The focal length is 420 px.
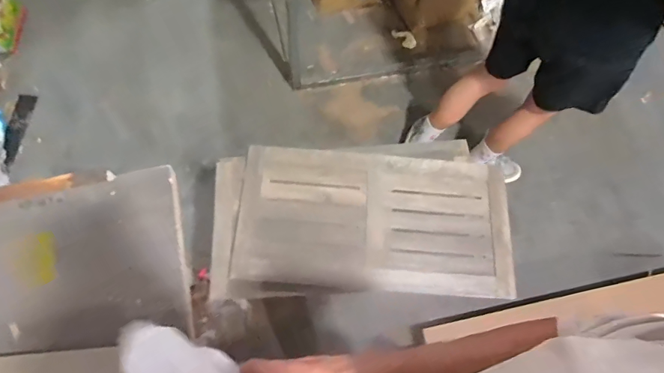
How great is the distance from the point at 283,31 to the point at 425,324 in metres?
1.339

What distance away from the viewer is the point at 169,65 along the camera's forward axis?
171.8 centimetres

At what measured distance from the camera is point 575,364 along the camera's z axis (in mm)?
243

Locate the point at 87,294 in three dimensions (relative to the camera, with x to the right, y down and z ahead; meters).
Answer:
(-0.424, 0.187, 0.721)

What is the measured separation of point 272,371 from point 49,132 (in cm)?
159.4

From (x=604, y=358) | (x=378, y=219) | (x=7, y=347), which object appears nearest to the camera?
(x=604, y=358)

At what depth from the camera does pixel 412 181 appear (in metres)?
1.194

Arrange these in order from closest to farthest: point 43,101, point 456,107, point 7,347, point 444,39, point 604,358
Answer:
point 604,358
point 7,347
point 456,107
point 43,101
point 444,39

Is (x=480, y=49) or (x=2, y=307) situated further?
(x=480, y=49)

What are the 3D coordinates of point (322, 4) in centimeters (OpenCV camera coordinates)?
(-4.4, -85.9, 197.0)

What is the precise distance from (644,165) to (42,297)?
204.8 centimetres

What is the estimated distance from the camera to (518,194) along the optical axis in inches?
64.00

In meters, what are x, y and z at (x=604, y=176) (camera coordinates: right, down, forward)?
(1.125, -0.042, 1.721)

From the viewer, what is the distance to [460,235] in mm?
1144

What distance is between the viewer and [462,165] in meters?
1.236

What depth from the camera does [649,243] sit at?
1734 millimetres

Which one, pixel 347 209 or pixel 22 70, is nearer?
pixel 347 209

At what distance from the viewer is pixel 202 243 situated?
1554mm

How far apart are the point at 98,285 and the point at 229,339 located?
71.4 centimetres

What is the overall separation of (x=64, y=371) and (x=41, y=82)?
1501mm

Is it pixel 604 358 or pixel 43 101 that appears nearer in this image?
pixel 604 358

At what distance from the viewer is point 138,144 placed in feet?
5.245

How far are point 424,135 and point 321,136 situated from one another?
1.304 ft
